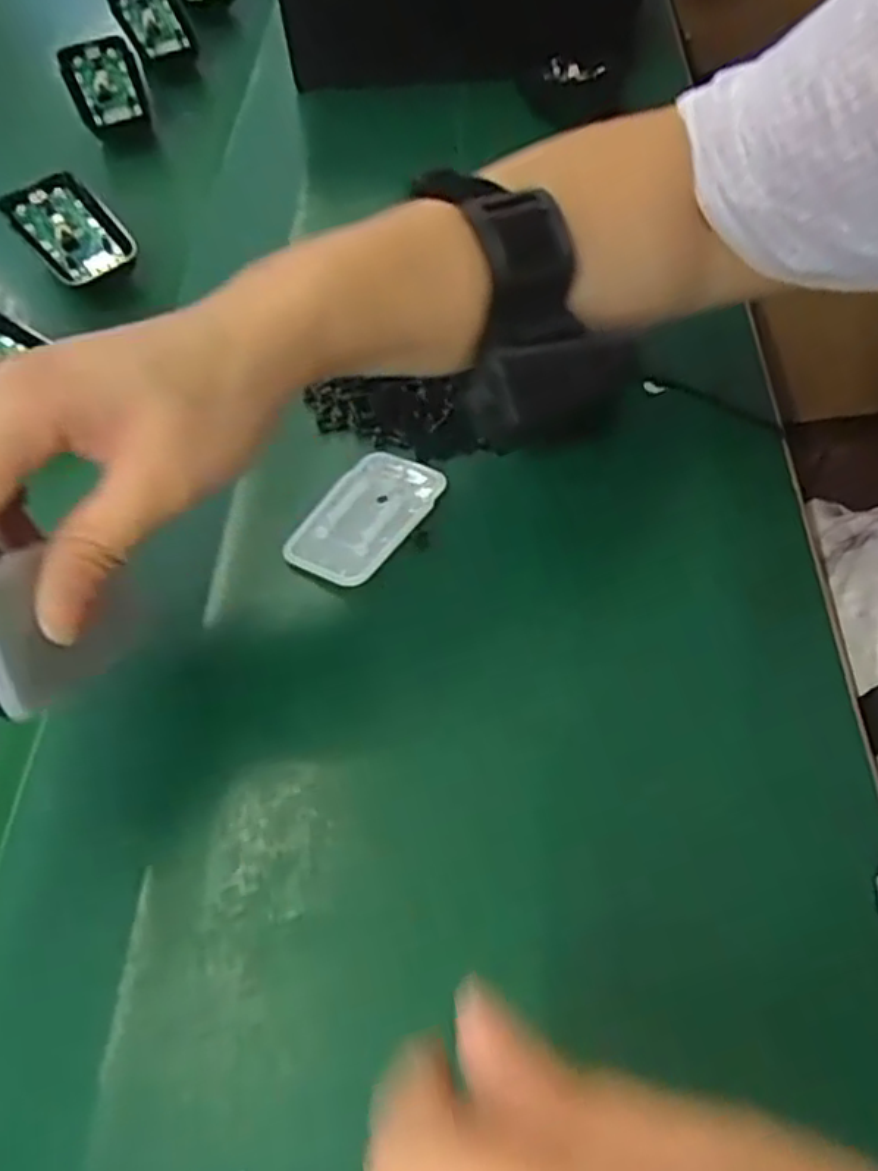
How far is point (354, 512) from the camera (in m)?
0.366
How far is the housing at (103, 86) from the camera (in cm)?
55.4
